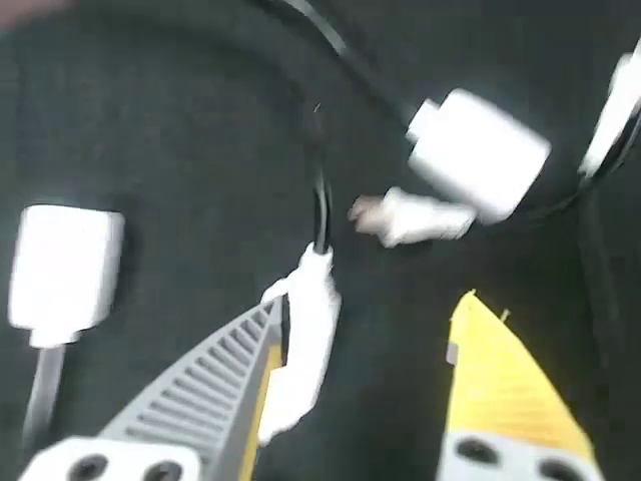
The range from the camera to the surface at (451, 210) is 205 mm.
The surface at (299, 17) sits 204 mm from the camera.
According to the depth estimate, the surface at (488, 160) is 190 mm from the camera.
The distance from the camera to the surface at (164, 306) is 200 mm.
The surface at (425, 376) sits 207 mm from the camera.
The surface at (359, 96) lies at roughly 206 mm from the camera.
